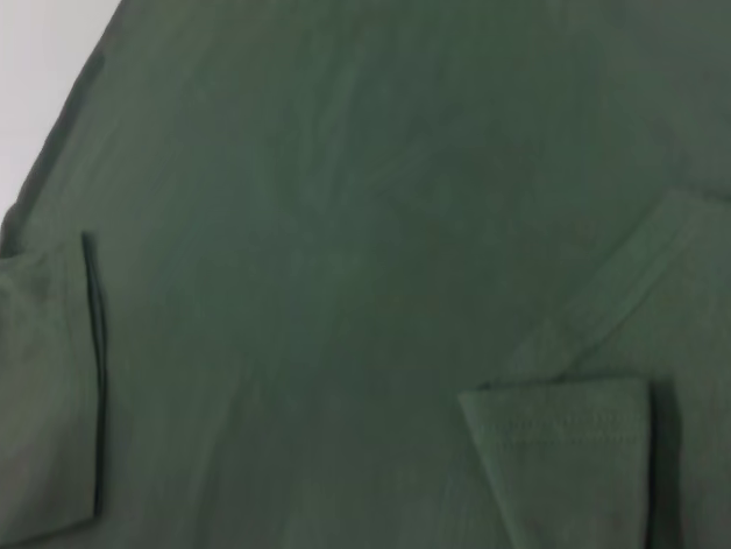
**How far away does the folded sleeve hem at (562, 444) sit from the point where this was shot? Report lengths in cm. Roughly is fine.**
approximately 24 centimetres

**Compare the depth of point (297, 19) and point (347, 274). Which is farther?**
point (297, 19)

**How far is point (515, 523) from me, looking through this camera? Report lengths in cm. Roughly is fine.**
approximately 24 centimetres

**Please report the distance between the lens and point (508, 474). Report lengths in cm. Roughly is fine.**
approximately 25 centimetres

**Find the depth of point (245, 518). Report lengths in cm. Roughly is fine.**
approximately 29 centimetres

